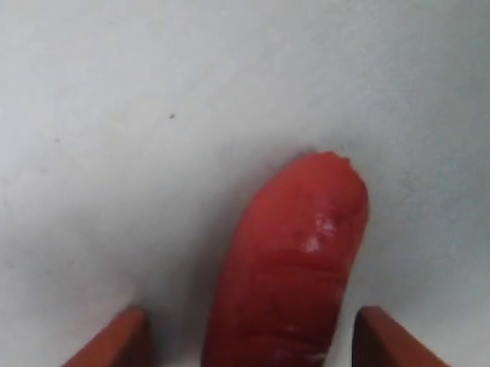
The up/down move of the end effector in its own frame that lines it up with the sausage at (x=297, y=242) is 34mm up.
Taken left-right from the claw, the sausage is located 8mm to the right.
